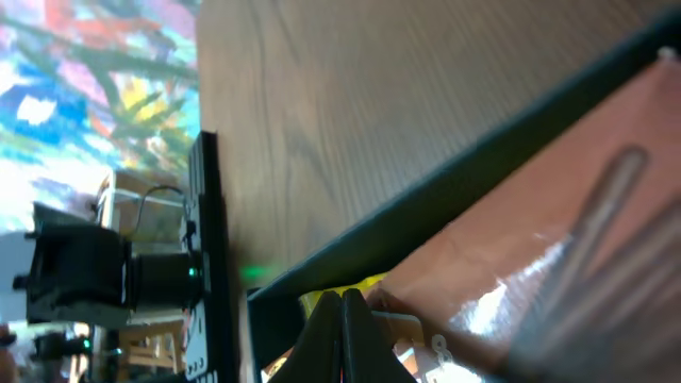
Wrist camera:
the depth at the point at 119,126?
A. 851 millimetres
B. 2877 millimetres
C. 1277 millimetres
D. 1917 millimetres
C
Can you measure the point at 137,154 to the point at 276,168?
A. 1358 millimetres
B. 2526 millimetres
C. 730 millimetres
A
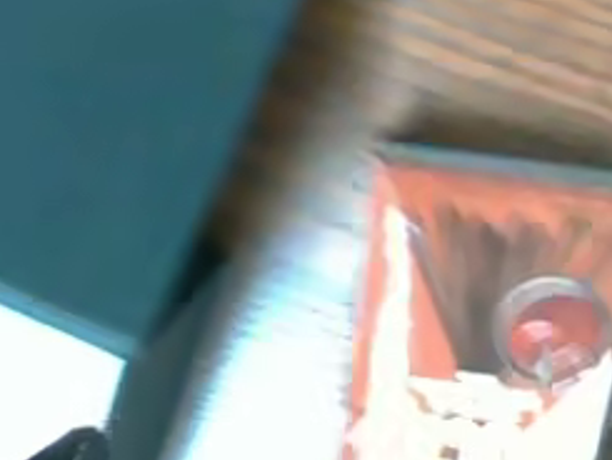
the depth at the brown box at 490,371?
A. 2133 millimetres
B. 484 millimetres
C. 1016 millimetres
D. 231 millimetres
D
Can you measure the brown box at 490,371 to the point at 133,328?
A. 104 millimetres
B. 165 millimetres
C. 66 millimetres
A
